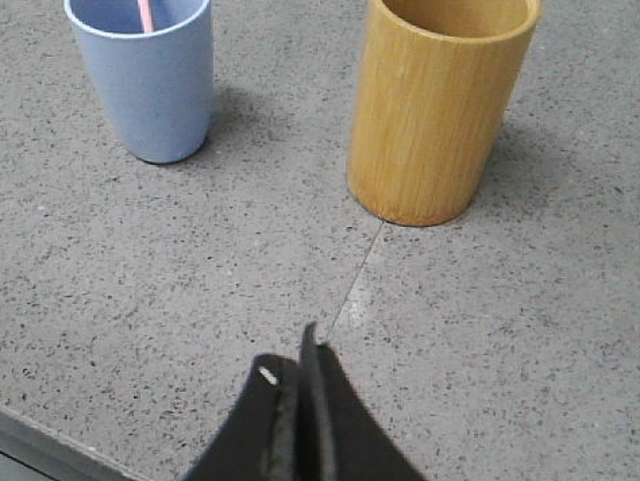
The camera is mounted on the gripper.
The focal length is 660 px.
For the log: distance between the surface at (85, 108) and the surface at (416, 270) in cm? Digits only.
25.4
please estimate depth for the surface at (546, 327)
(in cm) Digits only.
36.4
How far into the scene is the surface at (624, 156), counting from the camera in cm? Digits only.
45.0
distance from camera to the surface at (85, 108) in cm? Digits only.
45.5
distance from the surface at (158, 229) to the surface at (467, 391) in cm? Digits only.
19.5
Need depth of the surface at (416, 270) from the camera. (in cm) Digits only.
38.2
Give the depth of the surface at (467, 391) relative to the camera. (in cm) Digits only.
33.8
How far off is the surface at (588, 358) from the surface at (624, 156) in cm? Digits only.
16.3
